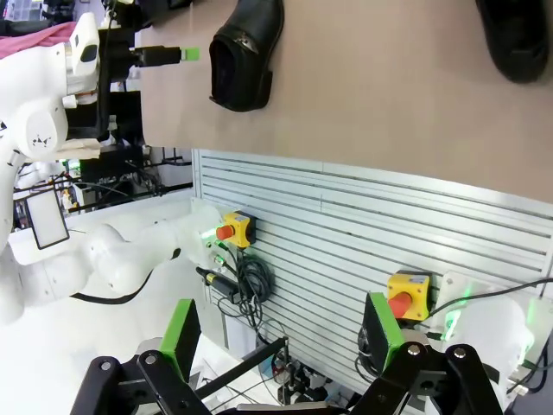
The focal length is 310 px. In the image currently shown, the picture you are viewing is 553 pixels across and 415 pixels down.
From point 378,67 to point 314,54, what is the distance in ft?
0.373

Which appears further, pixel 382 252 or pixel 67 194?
pixel 67 194

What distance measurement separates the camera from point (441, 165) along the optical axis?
0.364 meters

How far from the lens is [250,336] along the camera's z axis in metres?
1.015

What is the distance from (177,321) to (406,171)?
36.3 centimetres

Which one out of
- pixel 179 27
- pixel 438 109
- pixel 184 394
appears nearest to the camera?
pixel 184 394

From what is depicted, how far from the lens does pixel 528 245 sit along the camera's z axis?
1.306 ft

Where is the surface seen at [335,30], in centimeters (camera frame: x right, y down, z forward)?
(8.9, -27.6, 41.3)

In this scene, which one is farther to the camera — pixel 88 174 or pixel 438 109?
pixel 88 174

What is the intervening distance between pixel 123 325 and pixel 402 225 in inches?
59.94

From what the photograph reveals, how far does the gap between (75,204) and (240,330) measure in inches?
111.84

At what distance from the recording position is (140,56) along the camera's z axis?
1.344 ft

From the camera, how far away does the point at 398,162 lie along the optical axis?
405 millimetres

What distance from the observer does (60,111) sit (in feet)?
1.208

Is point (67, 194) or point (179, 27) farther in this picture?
point (67, 194)

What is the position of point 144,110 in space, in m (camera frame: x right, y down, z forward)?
(-0.417, -0.326, 0.896)

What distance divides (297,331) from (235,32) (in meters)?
0.756

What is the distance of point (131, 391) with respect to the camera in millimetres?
102

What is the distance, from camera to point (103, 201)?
10.240 feet

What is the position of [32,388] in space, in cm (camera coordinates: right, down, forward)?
(-125.1, 89.6, 106.0)

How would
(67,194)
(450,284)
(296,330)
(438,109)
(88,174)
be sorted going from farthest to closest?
1. (67,194)
2. (88,174)
3. (296,330)
4. (450,284)
5. (438,109)

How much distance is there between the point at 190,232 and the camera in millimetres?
877

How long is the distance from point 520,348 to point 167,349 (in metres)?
0.524
